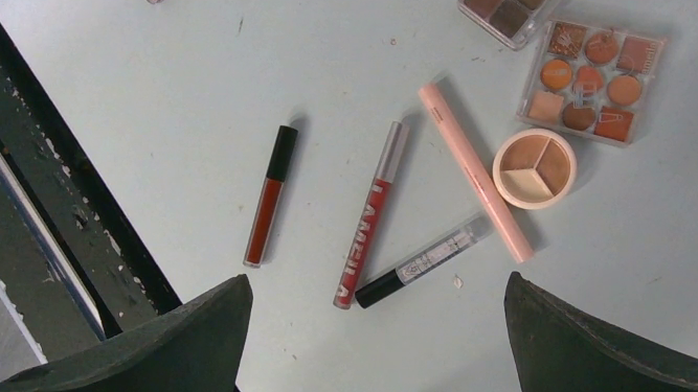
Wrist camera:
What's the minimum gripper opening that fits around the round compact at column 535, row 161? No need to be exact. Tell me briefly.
Probably around 5 centimetres.

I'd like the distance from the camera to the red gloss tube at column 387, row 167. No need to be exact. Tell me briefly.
30 centimetres from the camera.

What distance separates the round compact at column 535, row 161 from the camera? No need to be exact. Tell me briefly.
28 centimetres.

